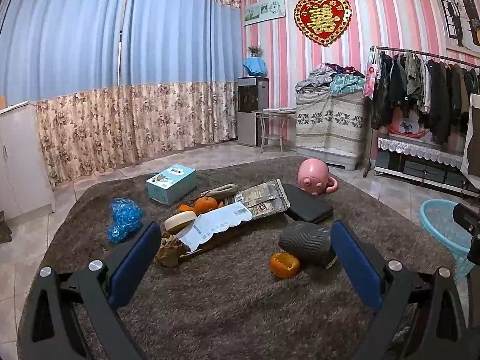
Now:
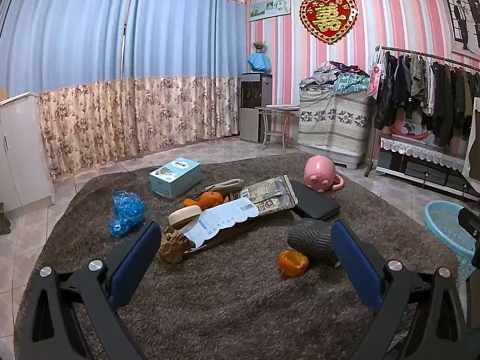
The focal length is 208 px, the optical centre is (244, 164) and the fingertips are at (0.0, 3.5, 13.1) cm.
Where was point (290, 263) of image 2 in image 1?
[281, 265]
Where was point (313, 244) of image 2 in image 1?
[304, 246]
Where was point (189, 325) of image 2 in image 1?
[185, 326]
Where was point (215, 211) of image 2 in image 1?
[209, 216]
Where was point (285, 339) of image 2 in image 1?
[275, 338]
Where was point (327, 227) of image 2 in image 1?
[318, 229]
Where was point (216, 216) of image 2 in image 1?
[210, 220]
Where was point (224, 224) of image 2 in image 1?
[217, 228]
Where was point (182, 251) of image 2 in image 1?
[178, 255]
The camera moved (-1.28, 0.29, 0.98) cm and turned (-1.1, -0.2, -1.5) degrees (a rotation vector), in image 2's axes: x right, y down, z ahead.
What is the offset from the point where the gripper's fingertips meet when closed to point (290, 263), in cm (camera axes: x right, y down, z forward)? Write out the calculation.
Same point in image 1: (281, 265)
Lens distortion: too large to triangulate
Depth ~ 24.1 cm
Right of the camera ~ 5.9 cm
Down from the camera ~ 12.7 cm
From the fingertips = (right, down, depth) - fingertips = (5.9, 12.7, 24.1) - (0.0, 3.5, 13.1) = (5.9, 9.2, 11.0) cm
Between the fingers? no
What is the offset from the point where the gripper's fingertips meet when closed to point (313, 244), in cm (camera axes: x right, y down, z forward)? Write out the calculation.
Same point in image 1: (304, 246)
Lens distortion: too large to triangulate
Depth ~ 24.7 cm
Right of the camera ~ 9.0 cm
Down from the camera ~ 10.4 cm
From the fingertips = (right, down, depth) - fingertips = (9.0, 10.4, 24.7) - (0.0, 3.5, 13.1) = (9.0, 6.9, 11.6) cm
Between the fingers? no
